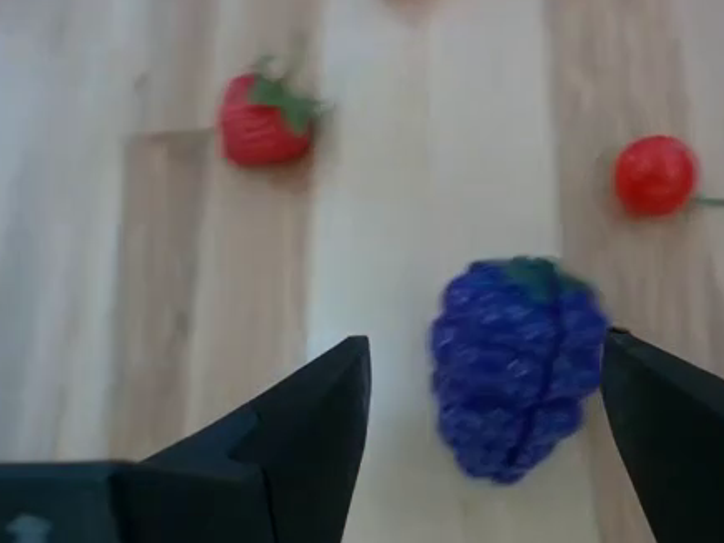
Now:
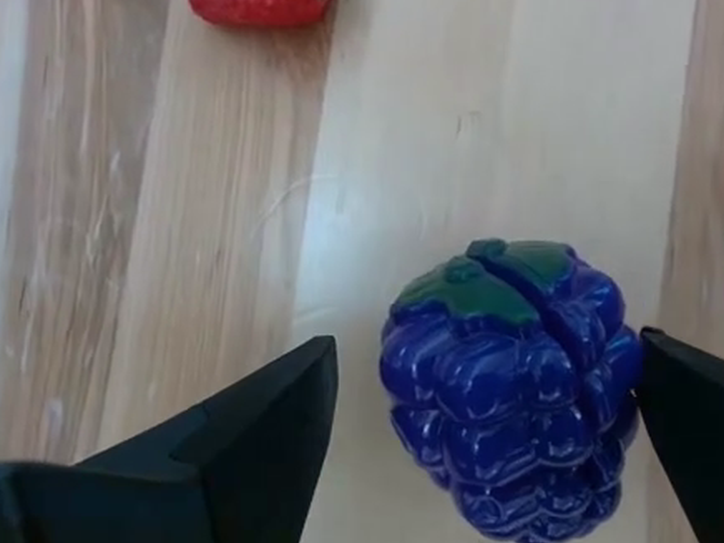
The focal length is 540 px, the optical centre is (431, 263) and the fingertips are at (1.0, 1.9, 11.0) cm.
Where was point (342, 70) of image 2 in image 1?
[326, 180]
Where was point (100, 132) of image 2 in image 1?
[168, 251]
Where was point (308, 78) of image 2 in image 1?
[302, 191]
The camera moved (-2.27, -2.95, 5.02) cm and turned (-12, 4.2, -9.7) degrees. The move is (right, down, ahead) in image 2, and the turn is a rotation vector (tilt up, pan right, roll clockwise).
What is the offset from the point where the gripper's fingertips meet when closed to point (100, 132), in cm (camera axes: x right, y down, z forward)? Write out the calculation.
Match in image 1: (168, 251)
Lens distortion: small
Corrected for the turn = (168, 251) rotated by (12, -4.2, 9.7) degrees = (123, 81)
Disparity in y = 81 − 132 = -51 px
Pixels from centre = 81 − 263 = -182 px
Depth = (focal length × move down − pixels from centre × move ahead) ÷ disparity = (540 × (-2.95) − (-182) × 5.02) ÷ (-51) = (-1593 − (-913.64)) ÷ (-51) = -679.36 ÷ (-51) = 13.3 cm
Right of the camera ≈ -8.3 cm
Down from the camera ≈ -3.3 cm
From the fingertips = (right, down, depth) − fingertips = (-8.3, -3.3, 13.3) − (1.0, 1.9, 11.0) = (-9.3, -5.2, 2.3) cm
Would closing now pinch that exact spot? no
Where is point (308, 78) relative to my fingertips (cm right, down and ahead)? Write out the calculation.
Match in image 1: (302, 191)
Lens distortion: small
Corrected for the turn = (302, 191) rotated by (12, -4.2, 9.7) degrees = (276, 42)
Disparity in y = 42 − 78 = -36 px
Pixels from centre = 42 − 263 = -221 px
Depth = (focal length × move down − pixels from centre × move ahead) ÷ disparity = (540 × (-2.95) − (-221) × 5.02) ÷ (-36) = (-1593 − (-1109.42)) ÷ (-36) = -483.58 ÷ (-36) = 13.4 cm
Right of the camera = (x − centre x) × depth ÷ focal length = (308 − 431) × 13.4 ÷ 540 = -3.1 cm
Down from the camera = (y − centre y) × depth ÷ focal length = (78 − 263) × 13.4 ÷ 540 = -4.6 cm
From the fingertips = (right, down, depth) − fingertips = (-3.1, -4.6, 13.4) − (1.0, 1.9, 11.0) = (-4.1, -6.5, 2.4) cm
Would closing now pinch that exact spot? no
